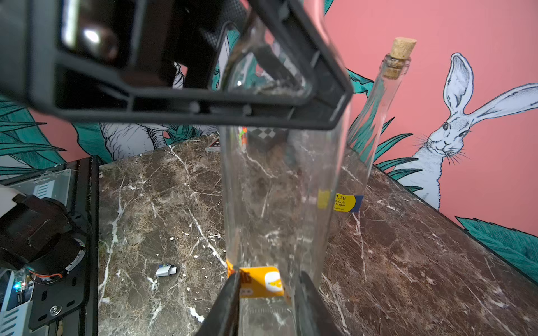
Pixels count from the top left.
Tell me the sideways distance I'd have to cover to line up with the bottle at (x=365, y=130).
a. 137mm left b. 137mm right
b
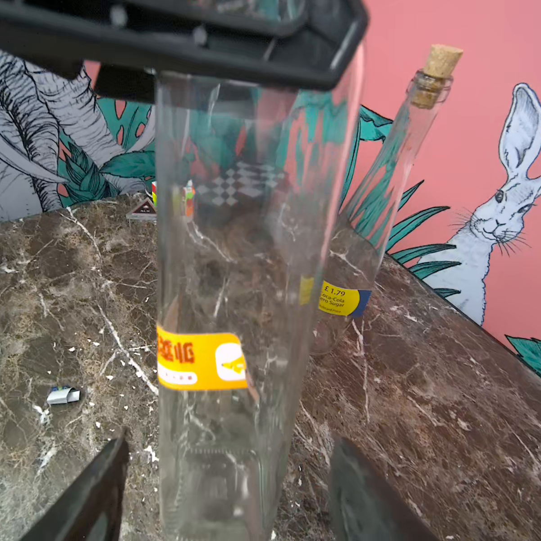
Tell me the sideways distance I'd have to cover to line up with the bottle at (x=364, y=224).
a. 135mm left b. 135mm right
b
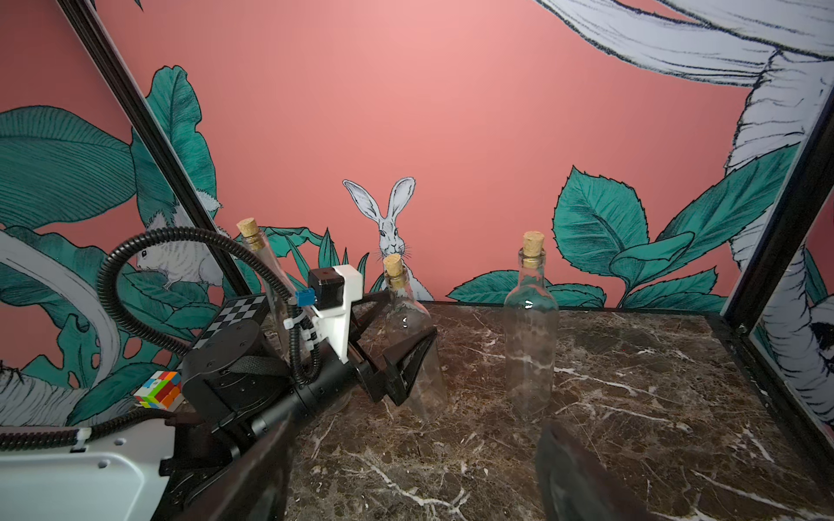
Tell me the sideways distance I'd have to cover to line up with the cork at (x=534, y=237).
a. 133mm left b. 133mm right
b
